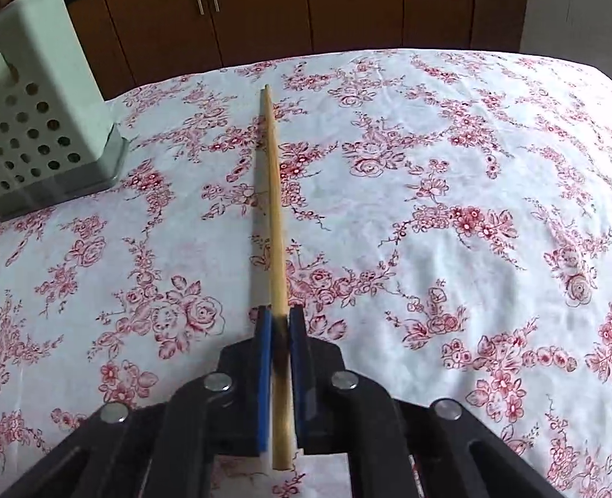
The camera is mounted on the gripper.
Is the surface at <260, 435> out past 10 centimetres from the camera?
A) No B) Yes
A) No
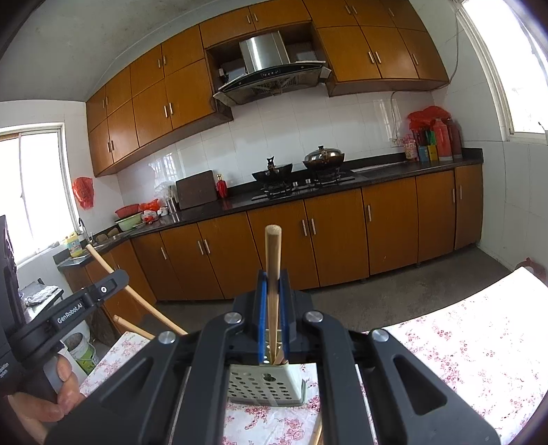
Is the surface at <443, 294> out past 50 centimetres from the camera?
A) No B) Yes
B) Yes
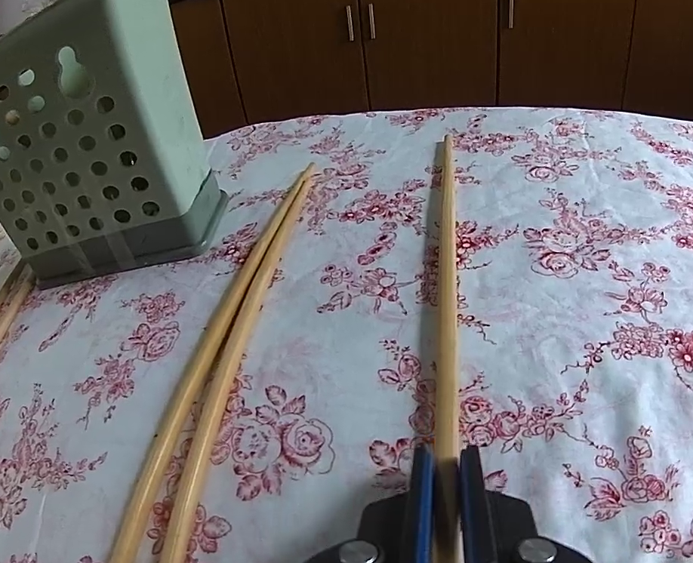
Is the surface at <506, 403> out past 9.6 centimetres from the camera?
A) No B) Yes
B) Yes
